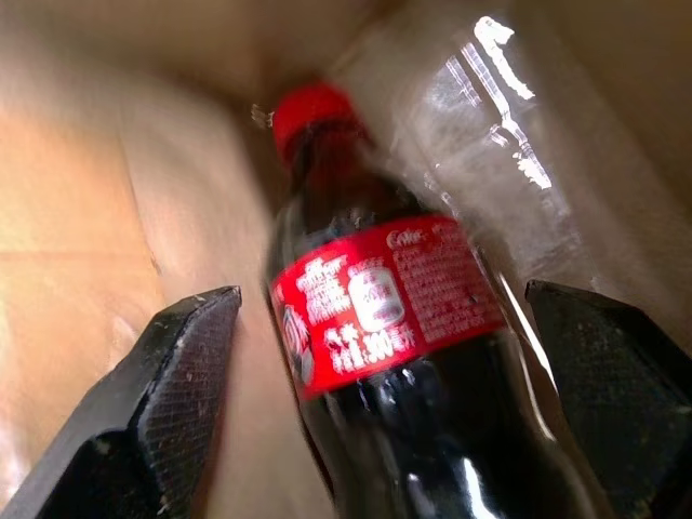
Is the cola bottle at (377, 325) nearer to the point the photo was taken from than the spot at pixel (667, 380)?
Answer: No.
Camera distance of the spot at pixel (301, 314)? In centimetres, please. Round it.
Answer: Roughly 10 centimetres.
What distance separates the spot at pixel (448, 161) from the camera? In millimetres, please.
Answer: Roughly 158 millimetres.
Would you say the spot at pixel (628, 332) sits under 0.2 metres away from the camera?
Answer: Yes.
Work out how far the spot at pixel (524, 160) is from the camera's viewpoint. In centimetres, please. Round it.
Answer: Roughly 15 centimetres.
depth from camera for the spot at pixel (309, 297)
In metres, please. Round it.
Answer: Roughly 0.10 metres.
